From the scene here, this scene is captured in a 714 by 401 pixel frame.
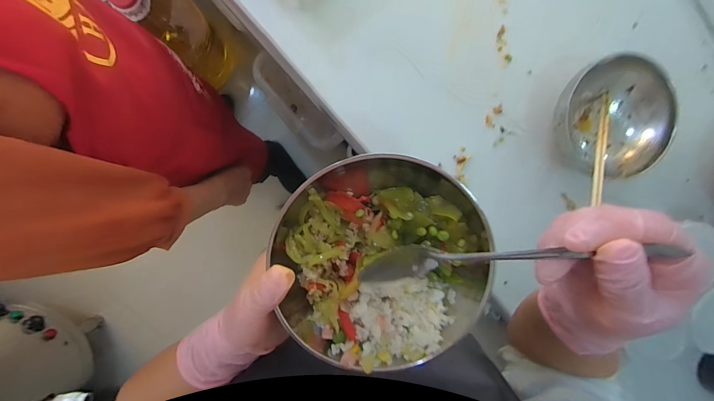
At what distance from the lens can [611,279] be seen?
157 mm

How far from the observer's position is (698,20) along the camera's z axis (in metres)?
0.51

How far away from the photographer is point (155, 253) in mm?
1512

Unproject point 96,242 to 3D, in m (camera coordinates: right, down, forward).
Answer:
(-0.252, 0.041, 0.319)

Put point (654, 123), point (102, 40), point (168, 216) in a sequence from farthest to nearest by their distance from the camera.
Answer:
point (654, 123) → point (168, 216) → point (102, 40)

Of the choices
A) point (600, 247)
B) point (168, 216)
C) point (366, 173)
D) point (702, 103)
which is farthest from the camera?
point (702, 103)

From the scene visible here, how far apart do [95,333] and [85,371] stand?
0.447 feet

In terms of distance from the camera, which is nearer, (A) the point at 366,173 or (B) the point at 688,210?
(A) the point at 366,173

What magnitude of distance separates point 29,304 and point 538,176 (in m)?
1.64

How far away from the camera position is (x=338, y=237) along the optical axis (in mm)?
244

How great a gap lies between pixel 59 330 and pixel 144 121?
43.45 inches

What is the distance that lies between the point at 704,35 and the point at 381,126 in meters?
0.52

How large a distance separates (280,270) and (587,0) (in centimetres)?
60.8

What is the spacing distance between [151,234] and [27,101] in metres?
0.19

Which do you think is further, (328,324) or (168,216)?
(168,216)

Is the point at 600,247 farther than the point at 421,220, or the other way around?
the point at 421,220

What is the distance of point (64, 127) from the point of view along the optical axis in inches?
11.87

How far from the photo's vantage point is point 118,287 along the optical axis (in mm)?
1403

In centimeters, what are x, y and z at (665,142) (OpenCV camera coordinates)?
(42.7, -8.1, 45.7)

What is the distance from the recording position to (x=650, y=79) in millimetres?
458

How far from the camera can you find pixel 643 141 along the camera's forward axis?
18.71 inches

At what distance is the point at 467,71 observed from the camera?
492 mm

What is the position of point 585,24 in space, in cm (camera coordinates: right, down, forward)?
(34.7, -26.7, 50.1)
